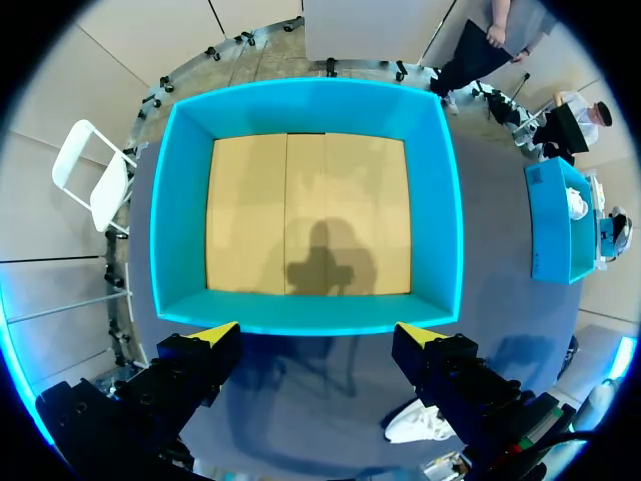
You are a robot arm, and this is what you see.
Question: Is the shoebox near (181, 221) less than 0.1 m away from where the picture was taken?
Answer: no

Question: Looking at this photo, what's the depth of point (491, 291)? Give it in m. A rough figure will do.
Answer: 0.35 m

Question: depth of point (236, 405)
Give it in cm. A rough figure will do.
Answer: 35 cm

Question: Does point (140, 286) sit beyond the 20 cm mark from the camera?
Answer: yes

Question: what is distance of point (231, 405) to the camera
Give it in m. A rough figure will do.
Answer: 0.34 m

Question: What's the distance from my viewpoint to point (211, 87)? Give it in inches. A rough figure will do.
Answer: 46 in

